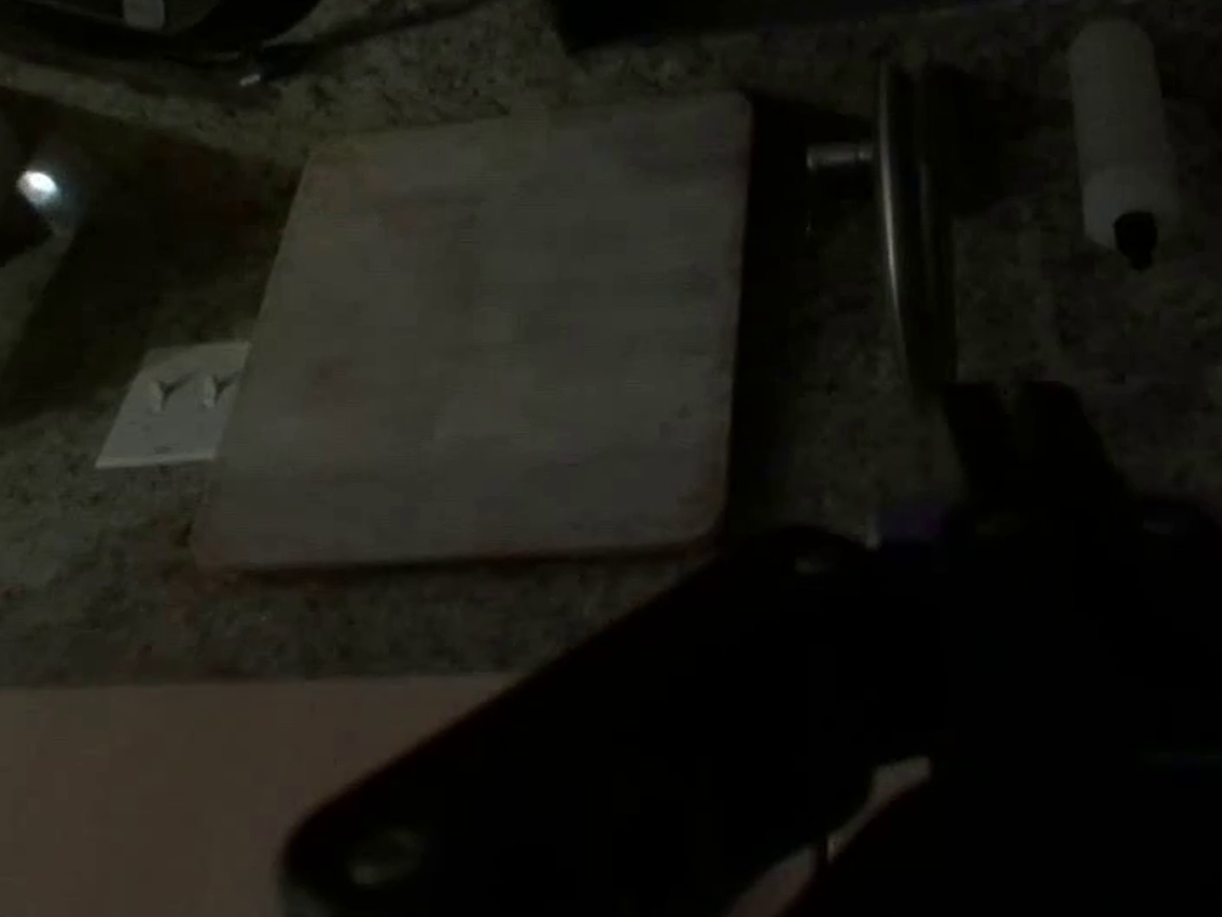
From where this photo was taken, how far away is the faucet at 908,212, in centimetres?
The faucet at 908,212 is at a depth of 66.9 cm.
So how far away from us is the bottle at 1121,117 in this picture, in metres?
Along the camera's viewing axis, the bottle at 1121,117 is 0.866 m out.
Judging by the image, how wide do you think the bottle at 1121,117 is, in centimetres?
A gripper closing on the bottle at 1121,117 needs an opening of about 6.2 cm.
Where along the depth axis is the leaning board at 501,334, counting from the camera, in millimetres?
From the lens, the leaning board at 501,334 is about 925 mm away.
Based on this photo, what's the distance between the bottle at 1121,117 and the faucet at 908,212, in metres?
The 3D distance between the bottle at 1121,117 and the faucet at 908,212 comes to 0.269 m.
